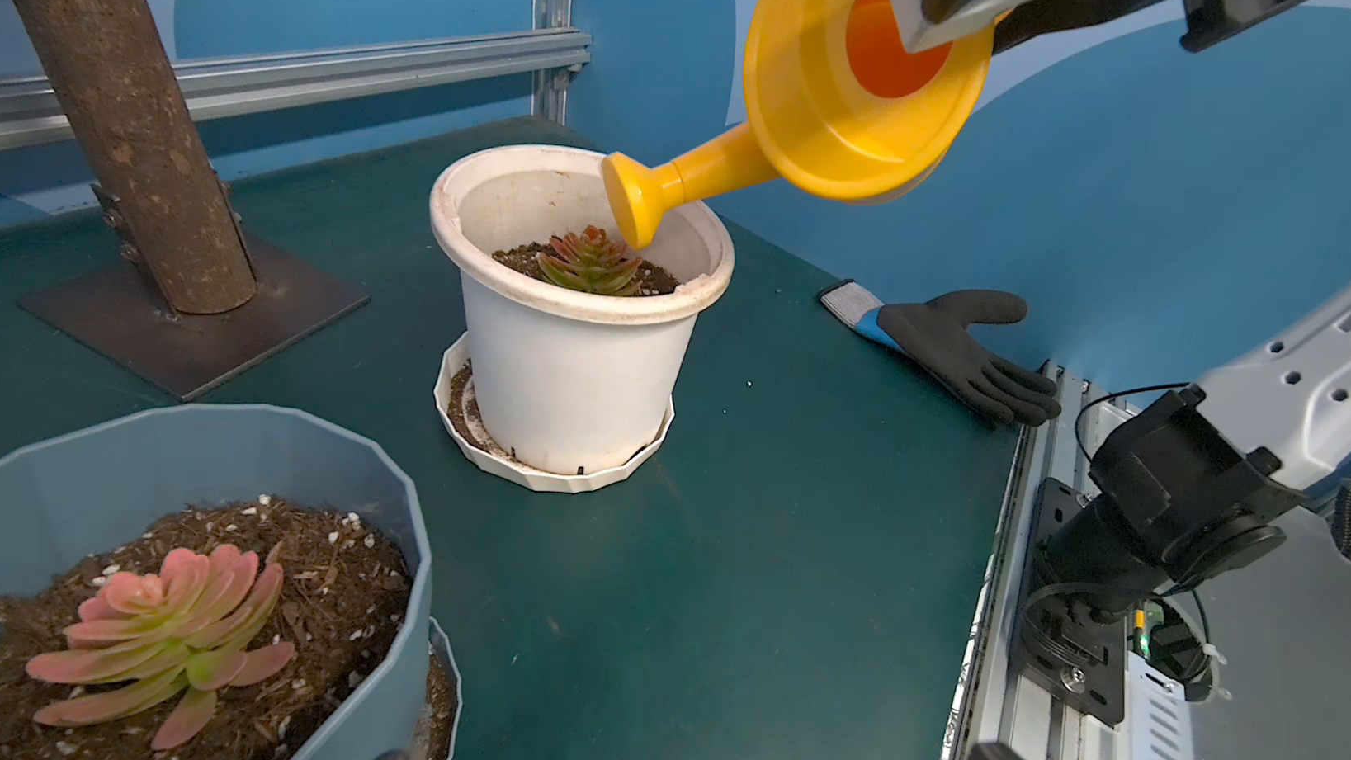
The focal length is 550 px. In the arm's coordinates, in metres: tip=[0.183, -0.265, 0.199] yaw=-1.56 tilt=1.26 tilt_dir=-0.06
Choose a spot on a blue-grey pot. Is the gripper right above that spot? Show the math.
Blue-grey pot: at (68, 498)
Where the gripper would land: below the image
Error right in the image ≈ -0.191 m
Error up in the image ≈ 0.083 m
Image right, in the arm's axes = (cos(yaw), sin(yaw)) = (cos(-1.56), sin(-1.56)) = (0.011, -1.000)
Image up, in the arm's axes = (-sin(yaw), cos(yaw)) = (1.000, 0.011)
Move = error right * image right + error up * image up = -0.191 * (0.011, -1.000) + 0.083 * (1.000, 0.011) = (0.081, 0.192) m
Goal = tip + move = (0.183, -0.265) + (0.081, 0.192) = (0.264, -0.073) m
Distance to move = sqrt(0.081^2 + 0.192^2) = 0.208 m
Lined up (within 0.02 m)? 0.208 >= 0.02, so no
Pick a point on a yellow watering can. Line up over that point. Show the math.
Yellow watering can: at (860, 110)
Where the gripper would land: below the image
Error right in the image ≈ 0.054 m
Error up in the image ≈ 0.210 m
Image right, in the arm's axes = (cos(yaw), sin(yaw)) = (cos(-1.56), sin(-1.56)) = (0.011, -1.000)
Image up, in the arm's axes = (-sin(yaw), cos(yaw)) = (1.000, 0.011)
Move = error right * image right + error up * image up = 0.054 * (0.011, -1.000) + 0.210 * (1.000, 0.011) = (0.211, -0.052) m
Goal = tip + move = (0.183, -0.265) + (0.211, -0.052) = (0.394, -0.317) m
Distance to move = sqrt(0.211^2 + (-0.052)^2) = 0.217 m
Lined up before the move (within 0.02 m)? 0.217 >= 0.02, so no
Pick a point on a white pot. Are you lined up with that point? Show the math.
White pot: at (573, 354)
Where the gripper would land: below the image
Error right in the image ≈ -0.048 m
Error up in the image ≈ 0.199 m
Image right, in the arm's axes = (cos(yaw), sin(yaw)) = (cos(-1.56), sin(-1.56)) = (0.011, -1.000)
Image up, in the arm's axes = (-sin(yaw), cos(yaw)) = (1.000, 0.011)
Move = error right * image right + error up * image up = -0.048 * (0.011, -1.000) + 0.199 * (1.000, 0.011) = (0.198, 0.050) m
Goal = tip + move = (0.183, -0.265) + (0.198, 0.050) = (0.381, -0.215) m
Distance to move = sqrt(0.198^2 + 0.050^2) = 0.204 m
Lined up (within 0.02 m)? 0.204 >= 0.02, so no
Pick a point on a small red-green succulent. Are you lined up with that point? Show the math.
Small red-green succulent: at (590, 265)
Where the gripper would land: below the image
Error right in the image ≈ -0.049 m
Error up in the image ≈ 0.261 m
Image right, in the arm's axes = (cos(yaw), sin(yaw)) = (cos(-1.56), sin(-1.56)) = (0.011, -1.000)
Image up, in the arm's axes = (-sin(yaw), cos(yaw)) = (1.000, 0.011)
Move = error right * image right + error up * image up = -0.049 * (0.011, -1.000) + 0.261 * (1.000, 0.011) = (0.260, 0.052) m
Goal = tip + move = (0.183, -0.265) + (0.260, 0.052) = (0.443, -0.213) m
Distance to move = sqrt(0.260^2 + 0.052^2) = 0.265 m
Lined up (within 0.02 m)? 0.265 >= 0.02, so no
